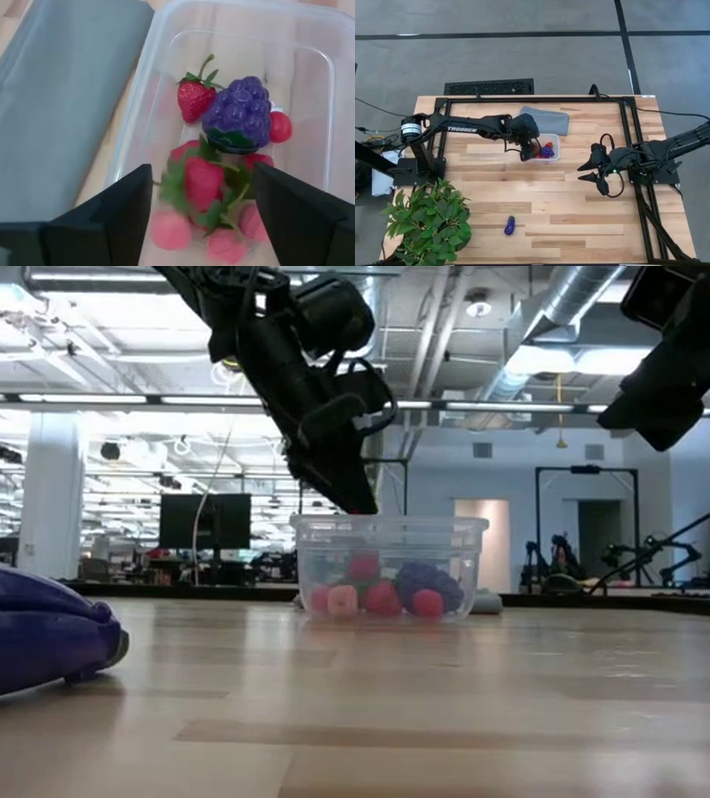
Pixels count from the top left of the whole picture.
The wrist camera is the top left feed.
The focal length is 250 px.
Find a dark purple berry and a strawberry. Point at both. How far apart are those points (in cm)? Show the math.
Dark purple berry: pixel (238, 114), depth ≈ 16.1 cm
Strawberry: pixel (203, 181), depth ≈ 15.0 cm
Offset across the image ≈ 4.7 cm
Depth offset = 16.1 - 15.0 = 1.1 cm
Total distance = sqrt(offset across the image^2 + depth offset^2) = sqrt(4.7^2 + 1.1^2) = 4.8 cm
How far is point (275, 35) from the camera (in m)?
0.158
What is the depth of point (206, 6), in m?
0.147
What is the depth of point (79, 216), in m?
0.061
